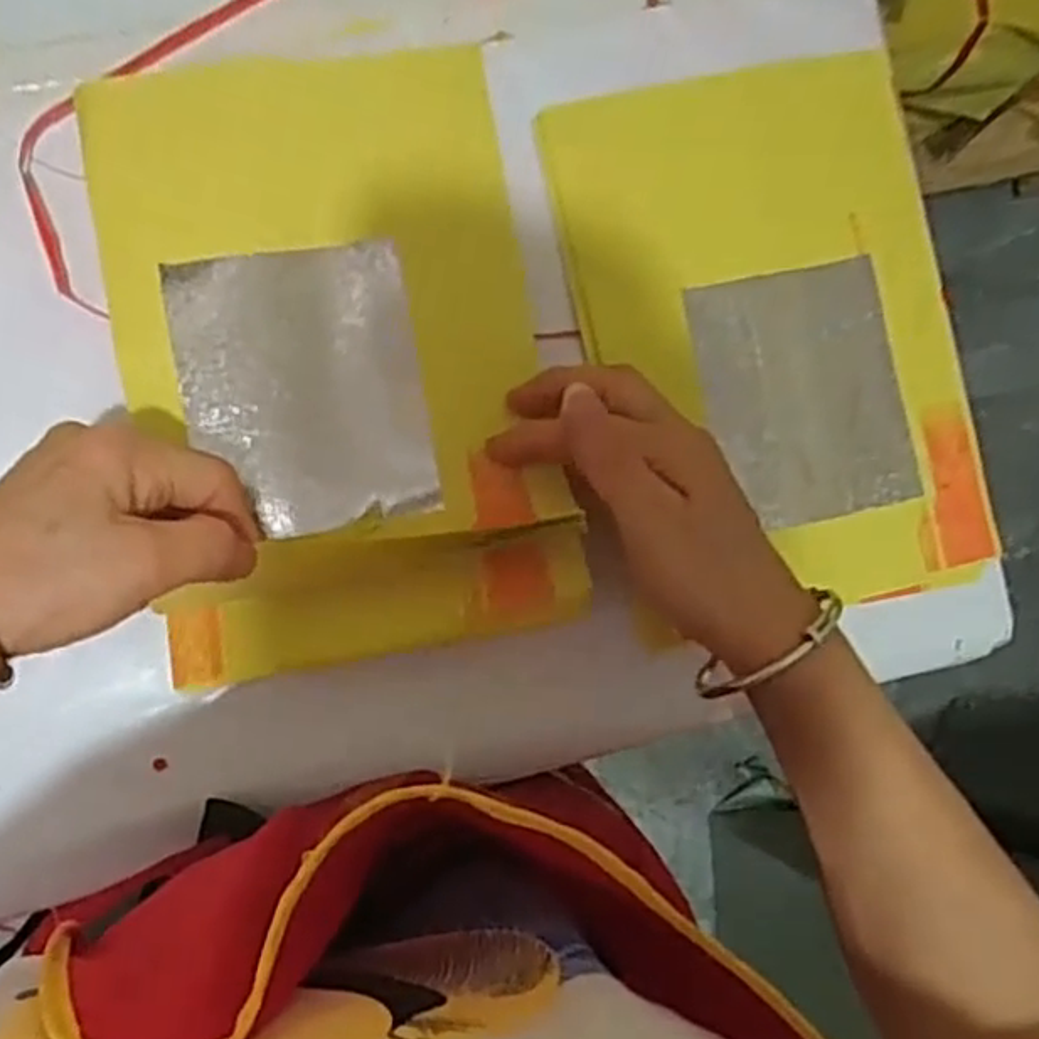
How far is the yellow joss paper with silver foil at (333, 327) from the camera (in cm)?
38.6
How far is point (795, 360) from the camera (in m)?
0.435
